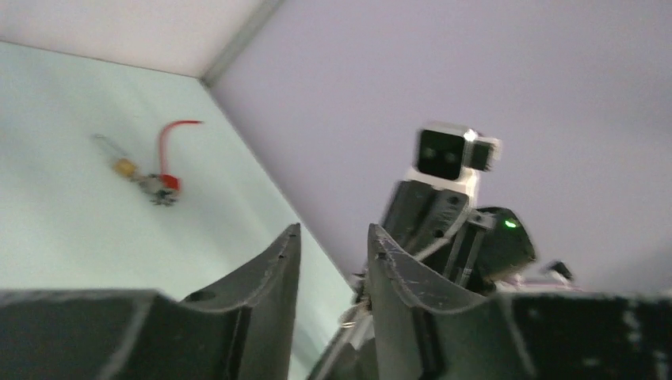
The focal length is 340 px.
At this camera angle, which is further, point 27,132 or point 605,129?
point 605,129

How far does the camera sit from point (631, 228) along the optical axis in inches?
26.39

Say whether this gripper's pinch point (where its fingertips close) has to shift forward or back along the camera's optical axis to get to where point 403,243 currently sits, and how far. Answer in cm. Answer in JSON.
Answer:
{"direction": "forward", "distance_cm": 8.1}

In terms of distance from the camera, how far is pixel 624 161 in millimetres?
656

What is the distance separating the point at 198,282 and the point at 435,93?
0.60 m

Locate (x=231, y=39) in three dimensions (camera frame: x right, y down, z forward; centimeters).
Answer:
(-27.7, -38.8, 87.4)

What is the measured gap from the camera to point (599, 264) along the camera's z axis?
699 millimetres

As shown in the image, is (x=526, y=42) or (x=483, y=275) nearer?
(x=483, y=275)

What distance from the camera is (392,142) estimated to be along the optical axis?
80.2 cm

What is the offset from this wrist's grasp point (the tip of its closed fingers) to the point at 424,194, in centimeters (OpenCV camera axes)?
(6.7, -1.6, 11.0)

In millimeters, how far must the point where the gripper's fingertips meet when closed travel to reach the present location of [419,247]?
92

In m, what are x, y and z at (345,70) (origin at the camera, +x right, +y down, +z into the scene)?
(0.017, -0.287, 0.813)

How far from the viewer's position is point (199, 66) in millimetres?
878

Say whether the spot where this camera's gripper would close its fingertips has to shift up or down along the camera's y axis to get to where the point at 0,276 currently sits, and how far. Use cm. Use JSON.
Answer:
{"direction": "down", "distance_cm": 6.9}

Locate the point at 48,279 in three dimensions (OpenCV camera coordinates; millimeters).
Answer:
(-322, 100, 375)

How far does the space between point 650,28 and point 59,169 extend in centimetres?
99.3

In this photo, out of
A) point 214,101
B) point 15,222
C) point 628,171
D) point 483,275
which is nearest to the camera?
point 483,275

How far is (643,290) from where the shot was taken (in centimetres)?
68.0

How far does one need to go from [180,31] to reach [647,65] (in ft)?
3.05

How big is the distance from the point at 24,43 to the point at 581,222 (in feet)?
3.49

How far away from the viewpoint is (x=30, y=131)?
46.3 cm

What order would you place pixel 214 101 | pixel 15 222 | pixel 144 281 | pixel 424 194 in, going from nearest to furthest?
pixel 424 194, pixel 15 222, pixel 144 281, pixel 214 101

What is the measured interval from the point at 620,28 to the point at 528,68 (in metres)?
0.16

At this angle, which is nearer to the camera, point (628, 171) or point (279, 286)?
point (279, 286)

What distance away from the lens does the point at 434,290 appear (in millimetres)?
78

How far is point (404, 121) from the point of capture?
2.577ft

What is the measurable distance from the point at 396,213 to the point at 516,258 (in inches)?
5.17
